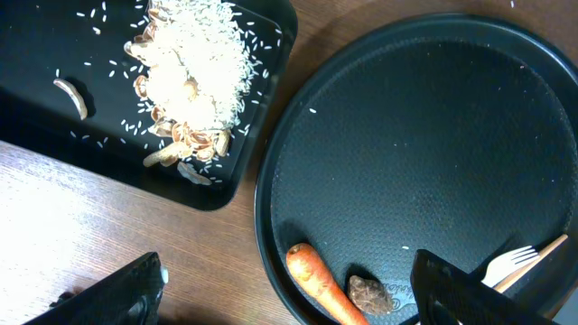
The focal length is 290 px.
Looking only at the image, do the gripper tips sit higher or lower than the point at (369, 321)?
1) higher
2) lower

1

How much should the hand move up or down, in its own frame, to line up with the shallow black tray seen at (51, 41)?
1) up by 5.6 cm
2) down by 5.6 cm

1

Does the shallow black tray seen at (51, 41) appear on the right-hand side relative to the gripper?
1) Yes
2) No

2

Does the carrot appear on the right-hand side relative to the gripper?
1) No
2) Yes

2

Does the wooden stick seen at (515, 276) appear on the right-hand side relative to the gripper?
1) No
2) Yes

2

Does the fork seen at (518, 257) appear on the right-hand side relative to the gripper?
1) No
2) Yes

2

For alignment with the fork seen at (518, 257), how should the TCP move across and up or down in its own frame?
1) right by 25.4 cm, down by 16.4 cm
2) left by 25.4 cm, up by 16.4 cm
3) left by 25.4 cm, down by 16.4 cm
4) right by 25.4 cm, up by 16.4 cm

1

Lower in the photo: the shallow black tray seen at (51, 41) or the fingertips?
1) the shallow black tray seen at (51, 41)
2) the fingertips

2

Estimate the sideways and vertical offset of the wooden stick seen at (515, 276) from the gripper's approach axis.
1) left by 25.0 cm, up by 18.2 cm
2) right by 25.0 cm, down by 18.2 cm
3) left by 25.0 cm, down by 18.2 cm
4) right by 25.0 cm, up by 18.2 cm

2

